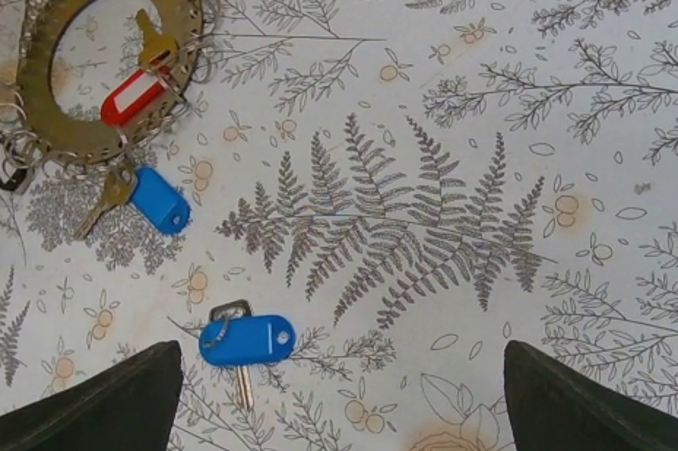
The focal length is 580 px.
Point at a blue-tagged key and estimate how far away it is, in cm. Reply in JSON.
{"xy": [158, 200], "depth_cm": 30.7}
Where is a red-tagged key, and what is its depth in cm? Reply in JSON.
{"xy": [142, 88], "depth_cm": 32.5}
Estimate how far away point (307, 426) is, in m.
0.258
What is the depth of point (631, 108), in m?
0.234
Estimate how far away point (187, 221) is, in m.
0.301
